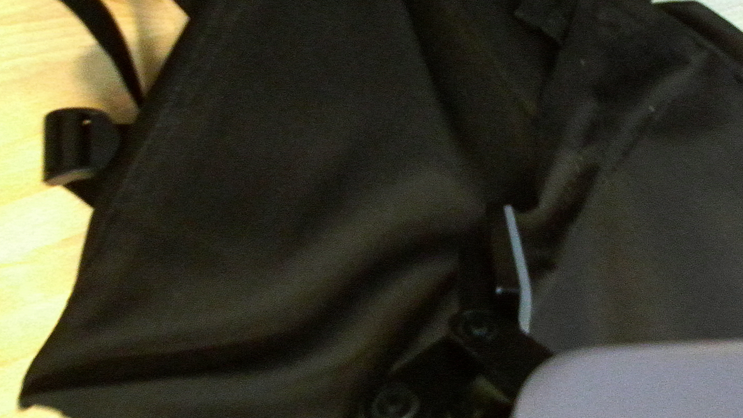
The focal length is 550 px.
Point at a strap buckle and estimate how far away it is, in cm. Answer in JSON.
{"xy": [82, 146], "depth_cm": 26.7}
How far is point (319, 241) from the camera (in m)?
0.29
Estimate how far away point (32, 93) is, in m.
0.28
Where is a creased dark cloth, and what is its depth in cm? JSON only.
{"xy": [301, 156], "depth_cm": 29.1}
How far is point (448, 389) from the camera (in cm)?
9.9
